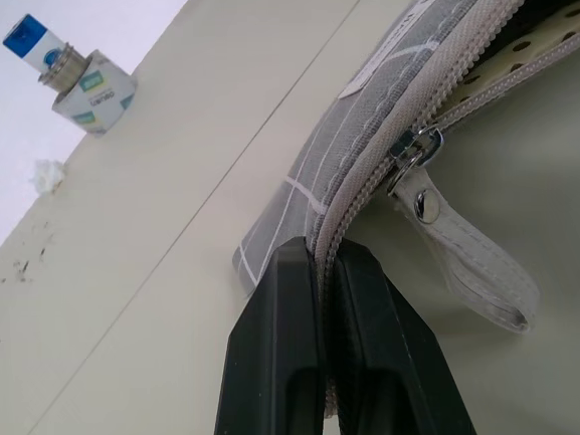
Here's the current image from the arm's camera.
Question: Need to know the nearer one: the spot at pixel (0, 222) or the spot at pixel (225, 209). Return JSON.
Answer: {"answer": "spot at pixel (225, 209)"}

Question: Report the depth difference of the spot at pixel (128, 49) with respect to the spot at pixel (404, 103). Use metres. Return JSON.
Answer: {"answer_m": 0.479}

Question: depth of the spot at pixel (426, 230)
Use metres. Return JSON.
Answer: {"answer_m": 0.082}

Question: What is the depth value of the spot at pixel (308, 253) in metres? Return JSON.
Answer: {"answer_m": 0.079}

